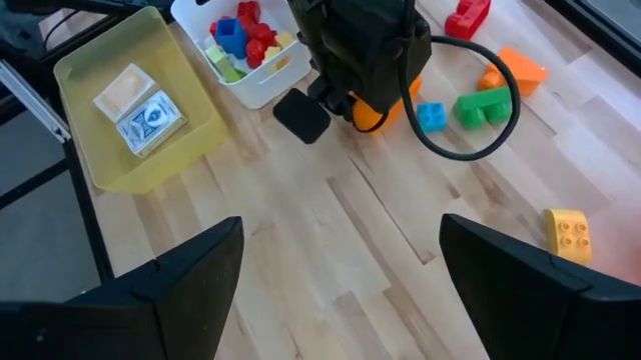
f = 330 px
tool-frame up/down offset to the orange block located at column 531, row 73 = 3.6 centimeters up
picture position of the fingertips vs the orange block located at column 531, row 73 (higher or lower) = lower
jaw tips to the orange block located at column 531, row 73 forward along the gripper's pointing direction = 32.5 centimeters
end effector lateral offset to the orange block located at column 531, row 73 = 25.2 centimeters right
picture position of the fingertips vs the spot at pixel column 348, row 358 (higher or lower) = higher
